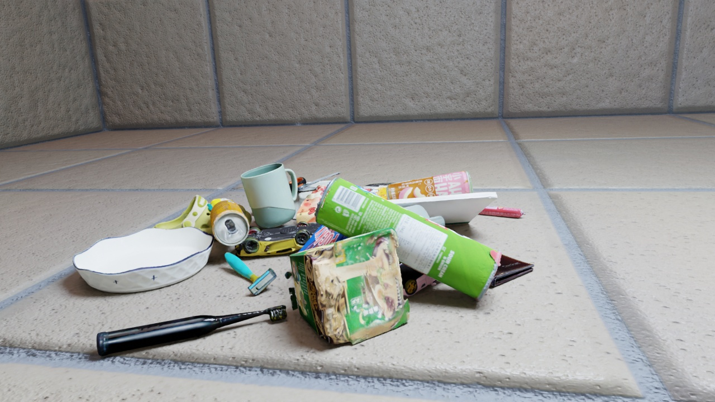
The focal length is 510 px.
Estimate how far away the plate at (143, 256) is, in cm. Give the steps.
Opposite edges: (78, 272), (213, 239)
Real size across the view ≈ 22.1 cm
Apparent size = √((213 - 78)² + (272 - 239)²) = 139 px
Distance from the camera = focal length × real size / apparent size = 510 × 22.1 / 139 = 81.1 cm
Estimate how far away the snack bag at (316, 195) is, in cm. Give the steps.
Opposite edges: (293, 217), (386, 186)
Real size across the view ≈ 19.3 cm
Apparent size = √((386 - 293)² + (217 - 186)²) = 98 px
Distance from the camera = focal length × real size / apparent size = 510 × 19.3 / 98 = 100.4 cm
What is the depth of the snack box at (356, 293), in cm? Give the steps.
Opposite edges: (291, 303), (401, 277)
Real size across the view ≈ 13.5 cm
Apparent size = √((401 - 291)² + (303 - 277)²) = 113 px
Distance from the camera = focal length × real size / apparent size = 510 × 13.5 / 113 = 60.9 cm
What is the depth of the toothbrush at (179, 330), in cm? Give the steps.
Opposite edges: (97, 344), (286, 312)
Real size across the view ≈ 22.6 cm
Apparent size = √((286 - 97)² + (344 - 312)²) = 192 px
Distance from the camera = focal length × real size / apparent size = 510 × 22.6 / 192 = 60.0 cm
